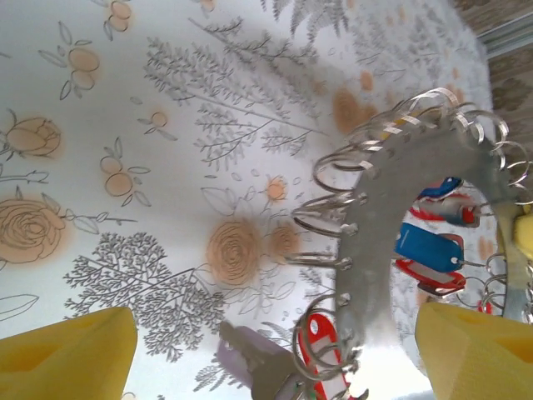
Would sliding the silver key blade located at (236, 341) rightward in the image start closing the horizontal gap to the blue-tagged key located at (435, 252)?
yes
A sideways reach starts at the blue-tagged key located at (435, 252) and ends at the silver key blade. Which image direction is that, left or right?
left
